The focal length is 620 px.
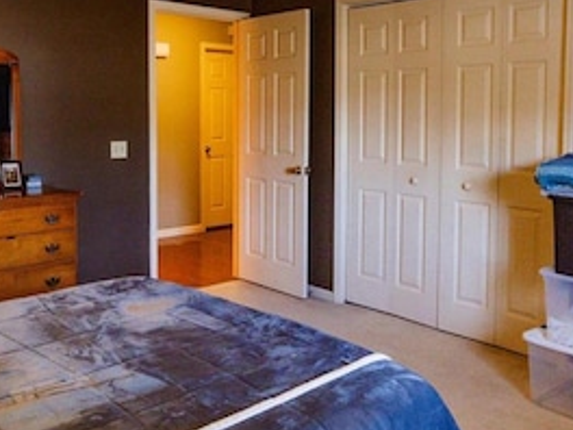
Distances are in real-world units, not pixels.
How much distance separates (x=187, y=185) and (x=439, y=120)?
3.86 metres

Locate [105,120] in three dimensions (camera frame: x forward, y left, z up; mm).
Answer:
(4164, 1226, 657)

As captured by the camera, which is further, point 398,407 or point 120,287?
point 120,287

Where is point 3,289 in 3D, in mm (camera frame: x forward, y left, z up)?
(3407, 1517, -383)

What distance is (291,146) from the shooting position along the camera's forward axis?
15.1ft

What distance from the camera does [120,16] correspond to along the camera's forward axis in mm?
4120

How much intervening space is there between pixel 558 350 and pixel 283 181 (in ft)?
7.80

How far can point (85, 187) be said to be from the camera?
4.14 meters

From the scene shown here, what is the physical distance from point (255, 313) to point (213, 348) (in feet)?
1.12

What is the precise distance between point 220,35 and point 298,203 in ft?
10.4

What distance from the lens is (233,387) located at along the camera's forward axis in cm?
165

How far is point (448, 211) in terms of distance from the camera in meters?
3.78

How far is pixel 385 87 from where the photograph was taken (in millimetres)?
4015

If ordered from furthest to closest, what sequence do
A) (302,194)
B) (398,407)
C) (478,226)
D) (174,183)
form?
(174,183)
(302,194)
(478,226)
(398,407)

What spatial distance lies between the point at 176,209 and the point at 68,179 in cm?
289

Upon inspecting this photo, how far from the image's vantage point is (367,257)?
4.31m

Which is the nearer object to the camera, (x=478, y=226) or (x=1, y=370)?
(x=1, y=370)

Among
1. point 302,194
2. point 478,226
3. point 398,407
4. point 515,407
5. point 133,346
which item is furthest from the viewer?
point 302,194

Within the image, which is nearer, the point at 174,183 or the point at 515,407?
the point at 515,407

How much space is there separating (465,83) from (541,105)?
1.60 feet

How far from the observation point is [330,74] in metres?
4.31

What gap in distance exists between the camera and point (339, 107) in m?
4.28

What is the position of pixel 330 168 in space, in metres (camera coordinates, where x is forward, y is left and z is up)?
(4.41, -0.33, 0.35)
